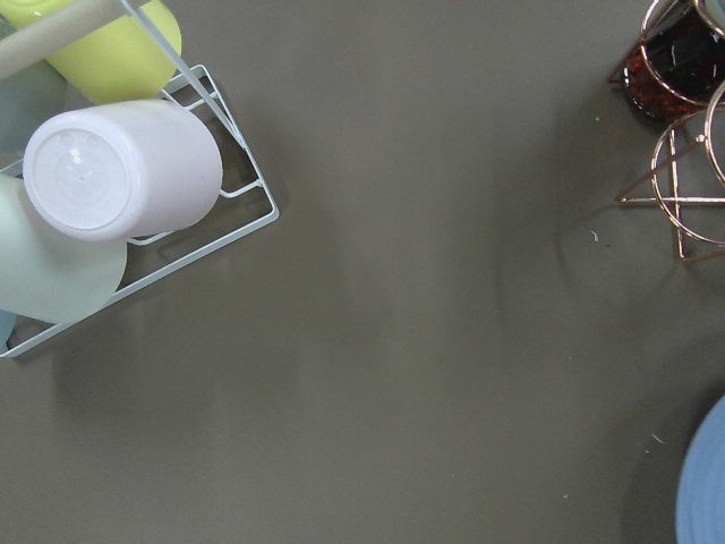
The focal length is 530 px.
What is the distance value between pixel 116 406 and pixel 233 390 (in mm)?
87

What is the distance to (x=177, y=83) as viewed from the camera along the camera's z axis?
1.324 ft

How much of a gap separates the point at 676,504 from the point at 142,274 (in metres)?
0.395

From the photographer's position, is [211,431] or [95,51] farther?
[211,431]

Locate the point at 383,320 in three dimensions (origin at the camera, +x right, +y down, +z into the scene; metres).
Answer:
(0.014, 0.032, 0.374)

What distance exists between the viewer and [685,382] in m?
0.355

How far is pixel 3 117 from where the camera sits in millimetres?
291

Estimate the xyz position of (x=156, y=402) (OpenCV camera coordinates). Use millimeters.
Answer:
(-148, 92, 378)

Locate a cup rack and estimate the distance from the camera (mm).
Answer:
(259, 183), 383 mm

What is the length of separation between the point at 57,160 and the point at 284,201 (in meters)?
0.180

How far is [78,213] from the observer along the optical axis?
0.764 ft

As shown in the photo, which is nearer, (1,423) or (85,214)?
(85,214)

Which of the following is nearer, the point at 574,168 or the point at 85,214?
the point at 85,214

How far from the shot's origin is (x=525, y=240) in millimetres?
375

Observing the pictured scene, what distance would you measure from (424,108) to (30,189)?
265mm

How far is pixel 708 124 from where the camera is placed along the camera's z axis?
26.0 cm

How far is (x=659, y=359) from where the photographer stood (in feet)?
1.173

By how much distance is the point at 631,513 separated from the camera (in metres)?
0.346
